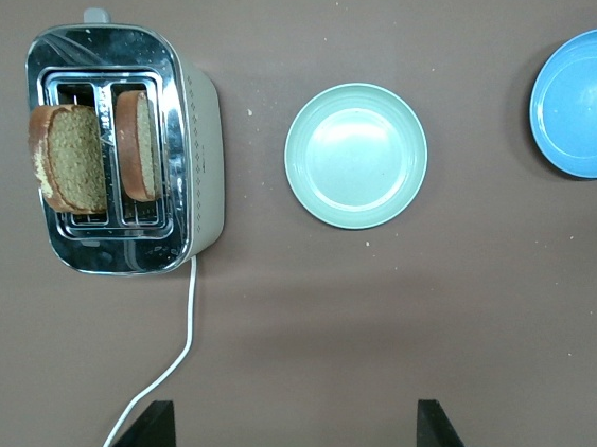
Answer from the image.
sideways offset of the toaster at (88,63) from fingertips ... Left 216 mm.
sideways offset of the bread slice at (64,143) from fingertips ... Left 234 mm.
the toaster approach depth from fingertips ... 247 mm.
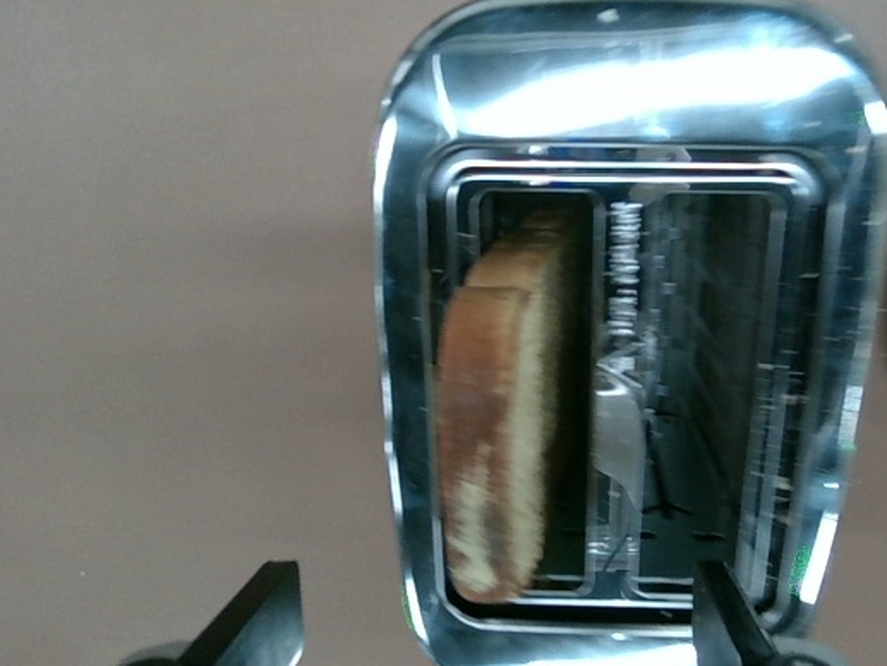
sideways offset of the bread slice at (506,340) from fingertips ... Right 2 mm.
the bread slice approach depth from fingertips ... 8 mm.
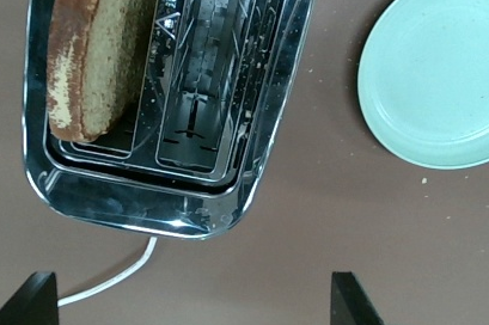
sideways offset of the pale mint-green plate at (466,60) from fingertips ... Right 242 mm.
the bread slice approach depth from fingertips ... 68 mm.
